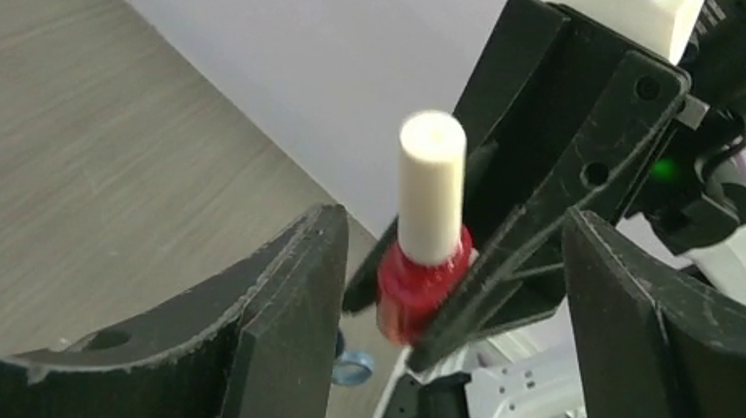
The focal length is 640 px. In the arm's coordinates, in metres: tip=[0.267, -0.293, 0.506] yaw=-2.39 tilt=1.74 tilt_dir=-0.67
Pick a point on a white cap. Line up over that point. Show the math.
White cap: at (432, 140)
Spot straight below the gripper: (446, 219)
Gap right in the image ≈ -0.014 m
Gap up in the image ≈ 0.005 m
Image right, in the arm's axes = (cos(yaw), sin(yaw)) = (cos(-2.39), sin(-2.39)) = (-0.731, -0.683)
Image up, in the arm's axes = (-sin(yaw), cos(yaw)) = (0.683, -0.731)
Move = gap right · image right + gap up · image up = -0.014 · (-0.731, -0.683) + 0.005 · (0.683, -0.731) = (0.014, 0.006) m
Goal = tip + move = (0.267, -0.293) + (0.014, 0.006) = (0.281, -0.287) m
Distance to move = √(0.014² + 0.006²) = 0.015 m
Lined up before moving (within 0.02 m)? 0.015 < 0.02, so yes
